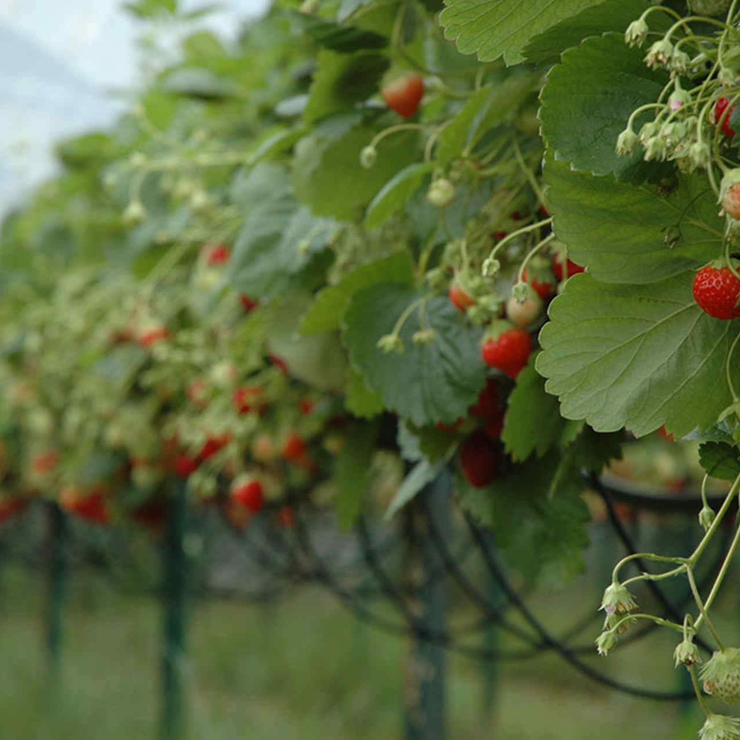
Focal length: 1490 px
Would the green metal pole at (56, 589) go between two walls 0.086 ft apart? Write 1 for yes and 0 for no.
Answer: 0
What depth would a depth sensor at the camera report for the green leaf at (640, 357), in feet? Just the number.
Answer: 2.2
Find the depth of the green metal pole at (56, 589). [feet] Just the number.
Answer: 13.9
